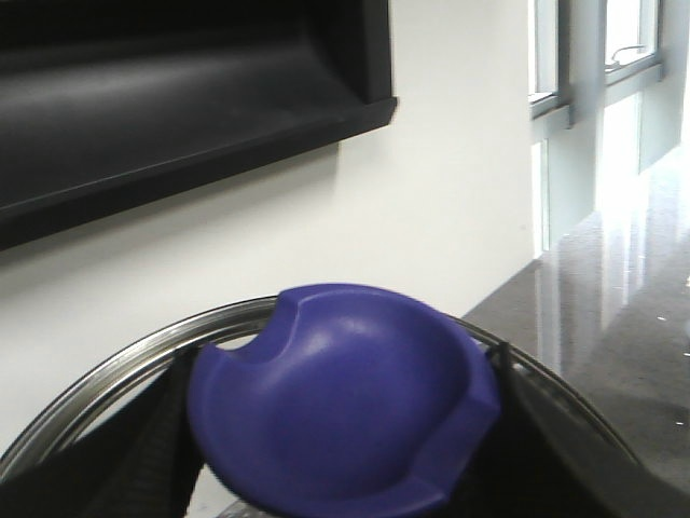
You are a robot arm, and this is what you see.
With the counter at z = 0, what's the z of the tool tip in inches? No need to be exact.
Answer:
12
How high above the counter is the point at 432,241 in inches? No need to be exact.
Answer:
5
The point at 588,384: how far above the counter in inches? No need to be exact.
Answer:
0
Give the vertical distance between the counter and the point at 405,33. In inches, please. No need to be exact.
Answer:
15
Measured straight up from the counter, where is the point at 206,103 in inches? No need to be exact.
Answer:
14
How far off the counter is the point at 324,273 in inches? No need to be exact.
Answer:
6
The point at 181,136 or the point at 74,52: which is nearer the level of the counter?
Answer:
point at 181,136
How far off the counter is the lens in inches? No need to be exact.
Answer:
15
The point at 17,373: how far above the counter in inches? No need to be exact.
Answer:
8
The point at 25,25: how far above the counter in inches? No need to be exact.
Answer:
16
